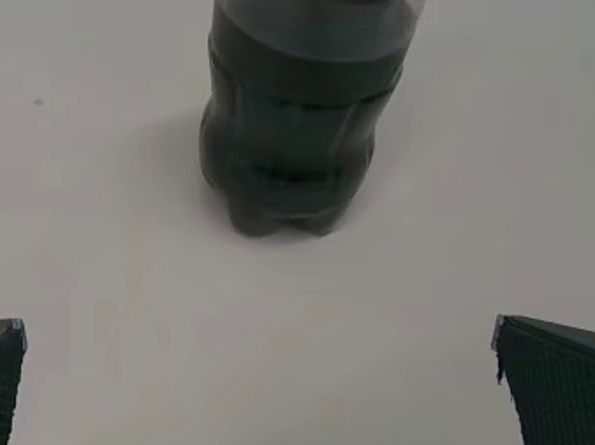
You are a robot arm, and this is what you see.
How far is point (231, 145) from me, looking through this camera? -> 22.0 centimetres
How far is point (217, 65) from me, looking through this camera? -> 20.9 centimetres
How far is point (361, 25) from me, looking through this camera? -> 18.8 centimetres
